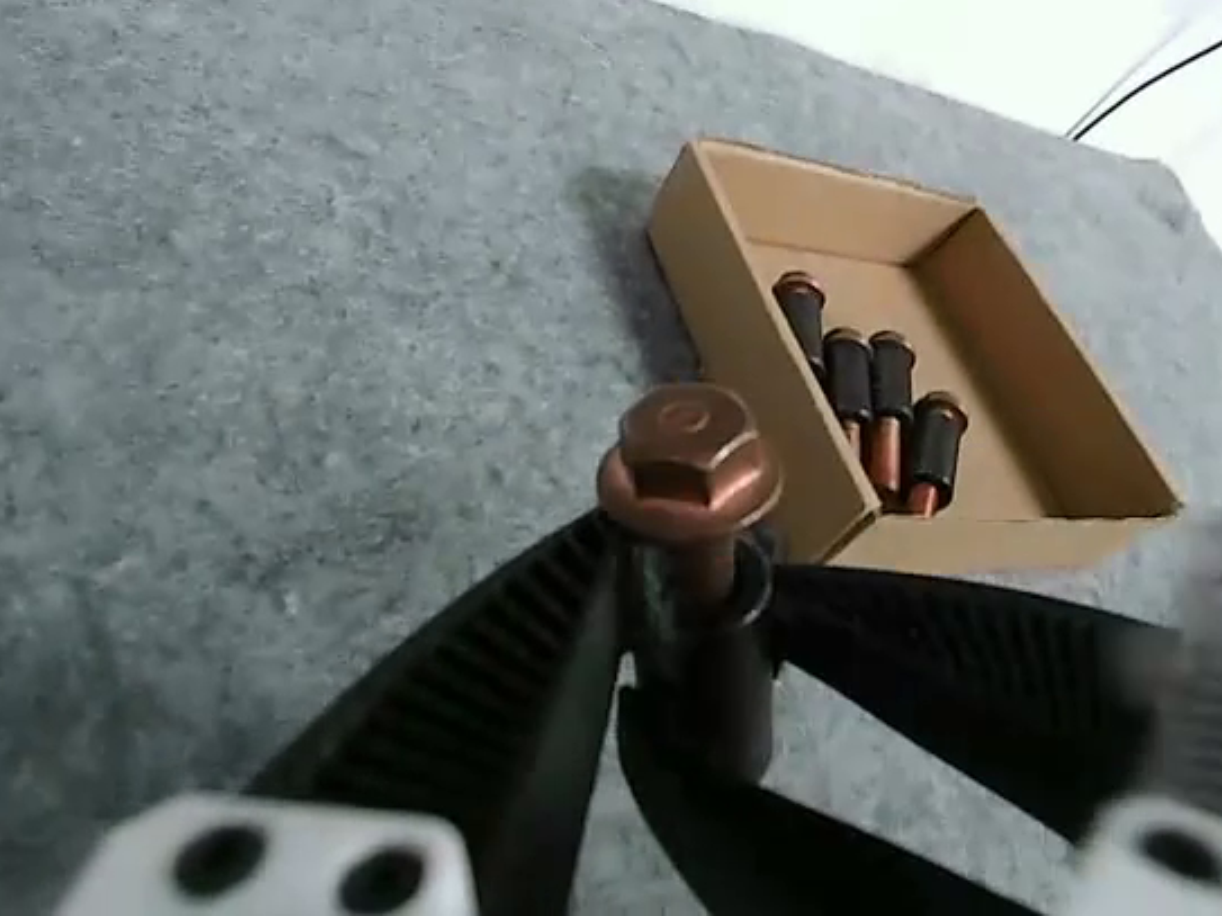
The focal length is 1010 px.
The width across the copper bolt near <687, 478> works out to 0.7 inches.
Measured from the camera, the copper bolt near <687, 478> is 4.4 inches away.
